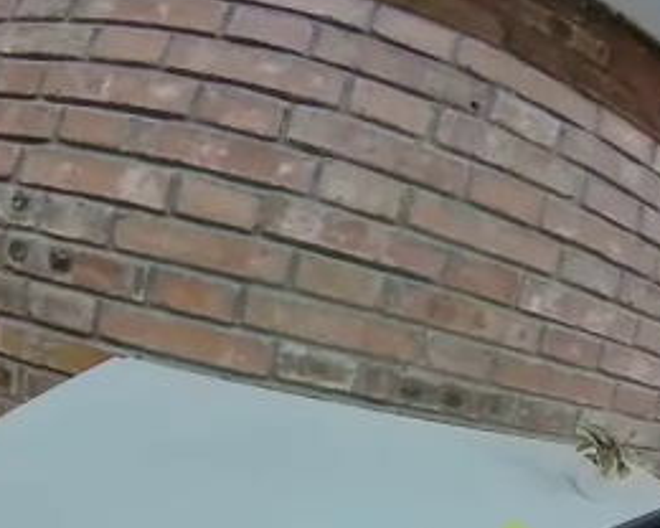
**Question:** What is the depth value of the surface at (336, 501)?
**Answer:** 10.7 inches.

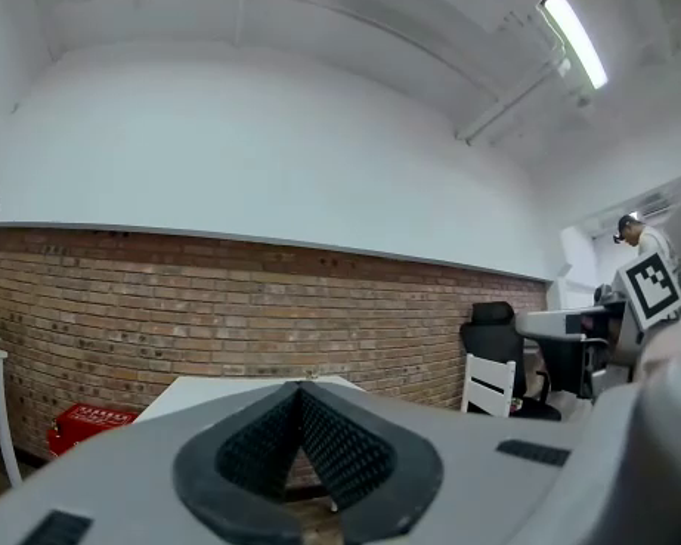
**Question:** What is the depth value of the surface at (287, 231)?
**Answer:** 40.9 inches.

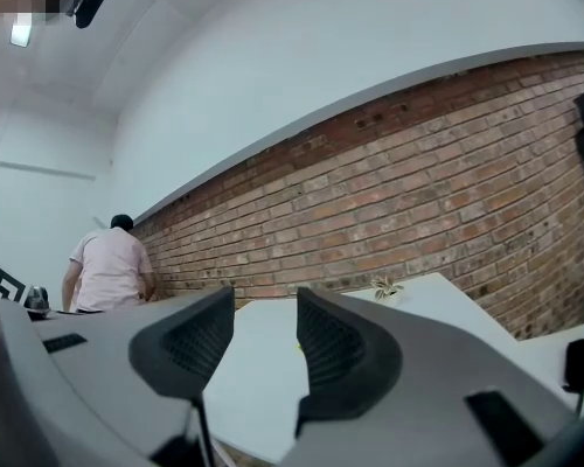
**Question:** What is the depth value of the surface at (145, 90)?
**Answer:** 42.4 inches.

